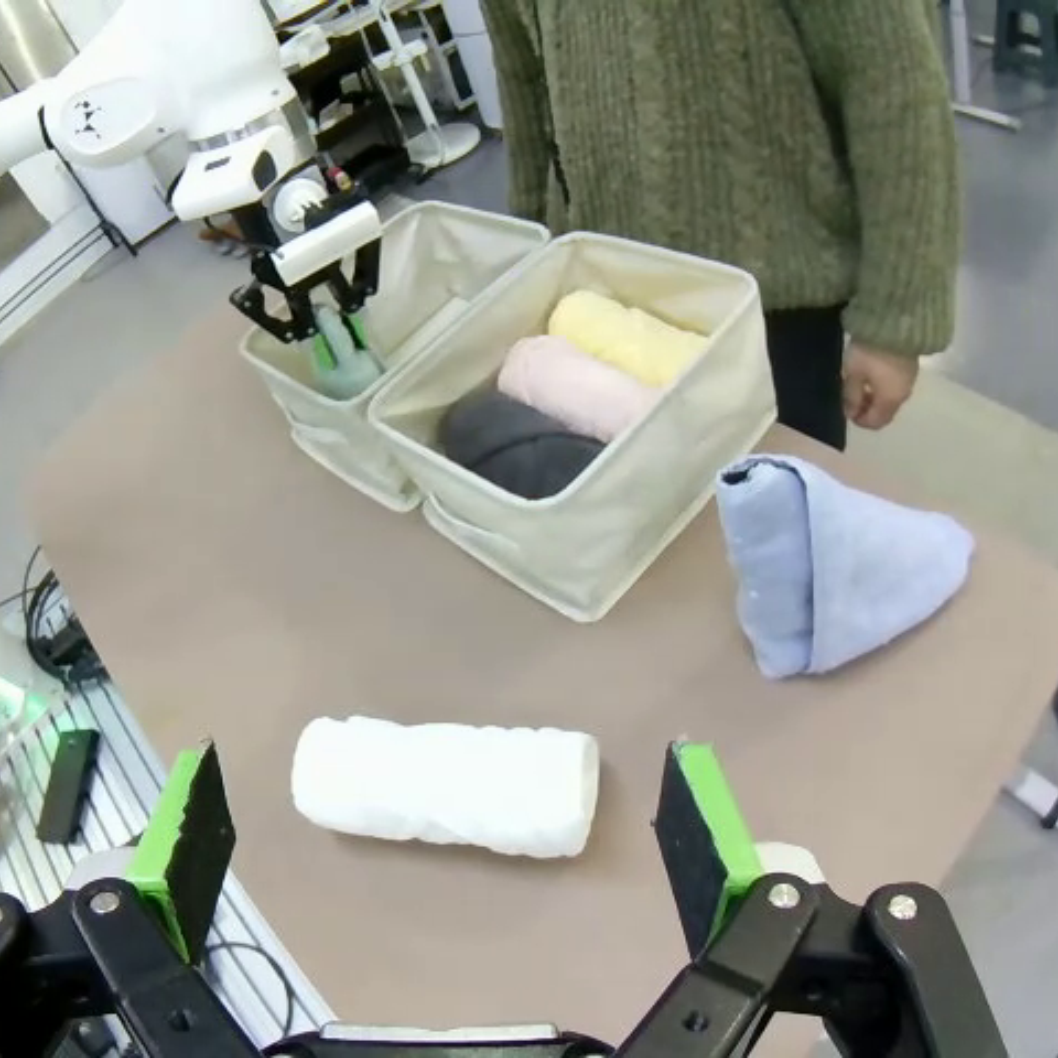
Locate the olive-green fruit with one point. Not in view.
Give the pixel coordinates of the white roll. (448, 781)
